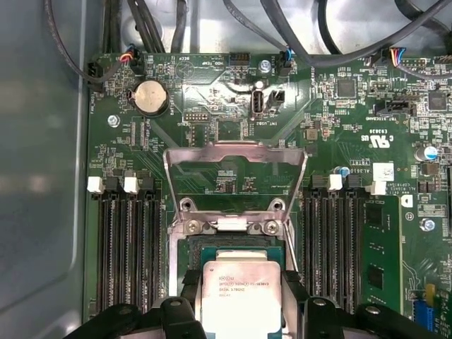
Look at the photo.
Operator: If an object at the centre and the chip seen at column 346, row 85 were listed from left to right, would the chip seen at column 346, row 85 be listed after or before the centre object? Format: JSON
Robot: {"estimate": "after"}
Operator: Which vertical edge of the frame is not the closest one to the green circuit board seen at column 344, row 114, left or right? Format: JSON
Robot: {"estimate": "left"}
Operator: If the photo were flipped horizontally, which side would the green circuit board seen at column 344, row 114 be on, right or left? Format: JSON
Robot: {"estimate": "left"}
